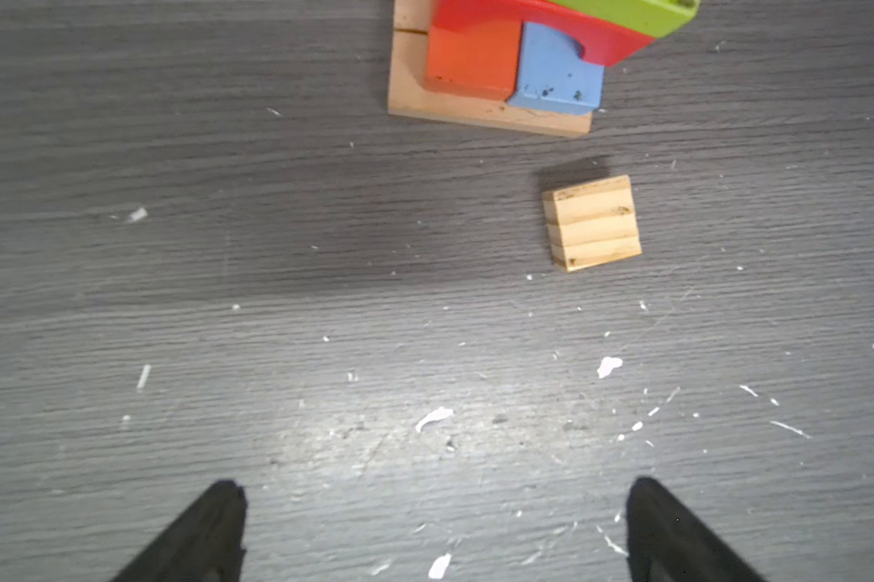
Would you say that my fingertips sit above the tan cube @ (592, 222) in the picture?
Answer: no
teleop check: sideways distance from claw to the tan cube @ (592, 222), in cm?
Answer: right by 6.4 cm
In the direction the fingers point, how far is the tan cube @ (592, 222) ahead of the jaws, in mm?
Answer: 95 mm
